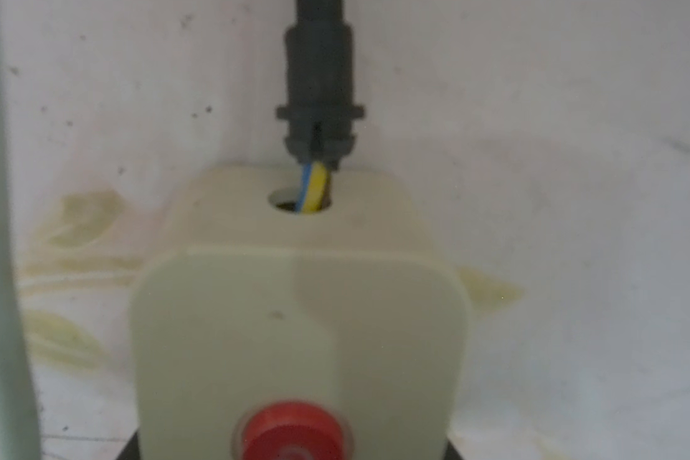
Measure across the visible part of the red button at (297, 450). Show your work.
Actual size ≈ 1.6 cm
Edge pixels: (240, 450), (345, 450)
Size in the image = 345 - 240 = 105 px
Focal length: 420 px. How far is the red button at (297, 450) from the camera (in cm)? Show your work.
Distance = focal length × actual size / size in the image = 420 × 1.6 / 105 = 6.4 cm
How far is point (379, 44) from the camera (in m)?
0.075
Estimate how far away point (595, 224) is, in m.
0.083
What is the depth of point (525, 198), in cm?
8.2
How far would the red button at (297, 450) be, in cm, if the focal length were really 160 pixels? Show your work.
Distance = focal length × actual size / size in the image = 160 × 1.6 / 105 = 2.4 cm
